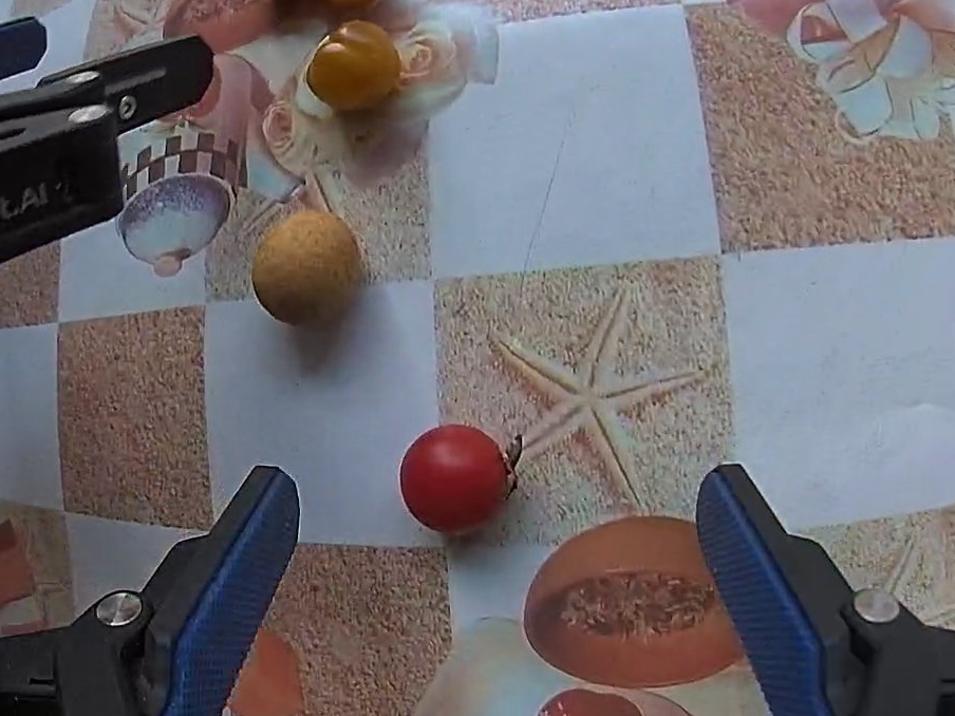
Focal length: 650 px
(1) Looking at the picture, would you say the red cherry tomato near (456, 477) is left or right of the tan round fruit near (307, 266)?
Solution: Right
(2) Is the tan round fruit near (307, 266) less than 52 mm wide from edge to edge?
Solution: Yep
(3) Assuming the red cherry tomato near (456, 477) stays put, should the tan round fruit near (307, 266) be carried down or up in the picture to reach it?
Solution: Down
